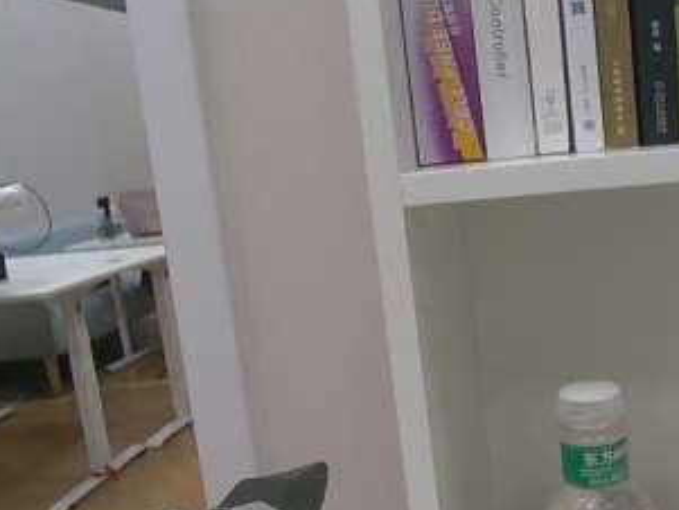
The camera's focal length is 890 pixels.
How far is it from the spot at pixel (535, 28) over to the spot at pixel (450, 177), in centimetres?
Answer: Estimated: 10.9 cm.
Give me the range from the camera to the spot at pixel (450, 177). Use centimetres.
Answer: About 48.2 cm from the camera.
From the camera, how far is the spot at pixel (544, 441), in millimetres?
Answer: 733 mm, roughly.
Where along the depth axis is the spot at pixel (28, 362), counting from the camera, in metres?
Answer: Somewhere near 4.609 m.
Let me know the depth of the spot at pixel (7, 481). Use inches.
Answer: Its depth is about 134.1 in.
